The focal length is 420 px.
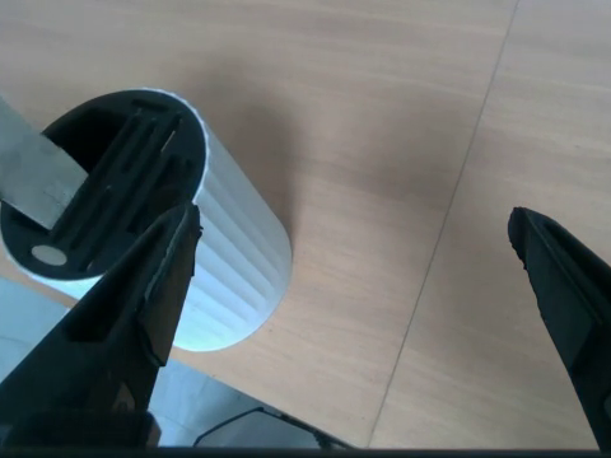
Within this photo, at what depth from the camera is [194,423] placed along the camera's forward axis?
1211mm

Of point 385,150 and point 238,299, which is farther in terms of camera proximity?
point 385,150

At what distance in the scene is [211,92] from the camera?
617 millimetres

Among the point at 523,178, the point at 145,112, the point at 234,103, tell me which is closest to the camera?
the point at 145,112

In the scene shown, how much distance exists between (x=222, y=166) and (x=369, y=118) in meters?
0.28

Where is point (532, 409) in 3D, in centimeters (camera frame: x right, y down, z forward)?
(19.2, 15.3, 34.1)

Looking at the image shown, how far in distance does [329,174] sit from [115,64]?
45.5cm

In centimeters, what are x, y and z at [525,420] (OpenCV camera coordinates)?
(18.4, 16.1, 33.8)

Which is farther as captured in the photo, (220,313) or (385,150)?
(385,150)

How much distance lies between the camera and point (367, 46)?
591 millimetres

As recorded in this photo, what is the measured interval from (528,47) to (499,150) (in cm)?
17.3

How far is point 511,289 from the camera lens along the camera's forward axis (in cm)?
39.1

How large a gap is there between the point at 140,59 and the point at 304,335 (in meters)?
0.55

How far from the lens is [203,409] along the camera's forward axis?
1.22 m

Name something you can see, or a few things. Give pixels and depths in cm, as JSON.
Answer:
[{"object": "holder", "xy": [233, 275], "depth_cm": 34.0}]

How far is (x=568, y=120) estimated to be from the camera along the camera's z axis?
1.525 ft

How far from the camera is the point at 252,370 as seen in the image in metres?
0.41

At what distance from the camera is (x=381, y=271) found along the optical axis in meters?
0.43
